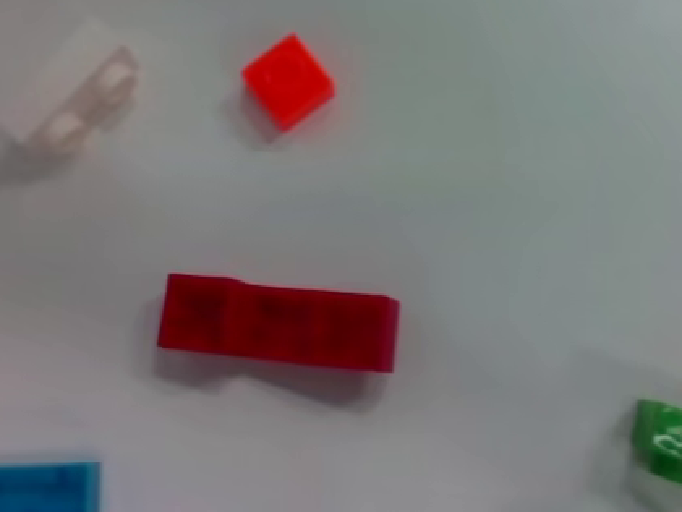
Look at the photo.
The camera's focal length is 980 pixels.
- Set the gripper width for the small red cube at 290,83: how wide is it?
- Around 1.6 cm across.
- The long red block at 276,321 is how far from the small red cube at 290,83?
- Looks like 5.3 cm.
